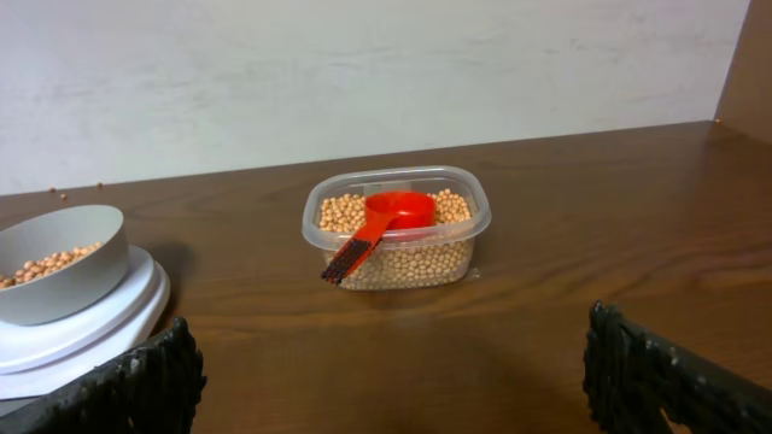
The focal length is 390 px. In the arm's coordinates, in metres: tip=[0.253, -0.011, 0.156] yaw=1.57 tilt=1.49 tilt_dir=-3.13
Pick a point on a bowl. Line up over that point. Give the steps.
Bowl: pixel (41, 300)
Spot straight below the gripper: below the picture
Error right in the picture ≈ -0.257 m
Error up in the picture ≈ 0.145 m
Picture right, in the arm's axes = (cos(yaw), sin(yaw)) = (cos(1.57), sin(1.57)) = (0.001, 1.000)
Picture up, in the arm's axes = (-sin(yaw), cos(yaw)) = (-1.000, 0.001)
Move = error right × picture right + error up × picture up = -0.257 × (0.001, 1.000) + 0.145 × (-1.000, 0.001) = (-0.145, -0.257) m
New position = tip + move = (0.253, -0.011) + (-0.145, -0.257) = (0.108, -0.268) m
Distance to move = √((-0.145)² + (-0.257)²) = 0.295 m
Lined up to begin with (within 0.02 m)? 0.295 ≥ 0.02, so no
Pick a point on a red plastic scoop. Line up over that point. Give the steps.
Red plastic scoop: pixel (416, 205)
Spot straight below the gripper: below the picture
Error right in the picture ≈ 0.020 m
Error up in the picture ≈ 0.249 m
Picture right, in the arm's axes = (cos(yaw), sin(yaw)) = (cos(1.57), sin(1.57)) = (0.001, 1.000)
Picture up, in the arm's axes = (-sin(yaw), cos(yaw)) = (-1.000, 0.001)
Move = error right × picture right + error up × picture up = 0.020 × (0.001, 1.000) + 0.249 × (-1.000, 0.001) = (-0.249, 0.020) m
New position = tip + move = (0.253, -0.011) + (-0.249, 0.020) = (0.004, 0.009) m
Distance to move = √((-0.249)² + 0.020²) = 0.250 m
Lined up to begin with (within 0.02 m)? 0.250 ≥ 0.02, so no
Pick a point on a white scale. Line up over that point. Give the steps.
White scale: pixel (52, 351)
Spot straight below the gripper: below the picture
Error right in the picture ≈ -0.250 m
Error up in the picture ≈ 0.126 m
Picture right, in the arm's axes = (cos(yaw), sin(yaw)) = (cos(1.57), sin(1.57)) = (0.001, 1.000)
Picture up, in the arm's axes = (-sin(yaw), cos(yaw)) = (-1.000, 0.001)
Move = error right × picture right + error up × picture up = -0.250 × (0.001, 1.000) + 0.126 × (-1.000, 0.001) = (-0.126, -0.250) m
New position = tip + move = (0.253, -0.011) + (-0.126, -0.250) = (0.127, -0.261) m
Distance to move = √((-0.126)² + (-0.250)²) = 0.280 m
Lined up to begin with (within 0.02 m)? 0.280 ≥ 0.02, so no
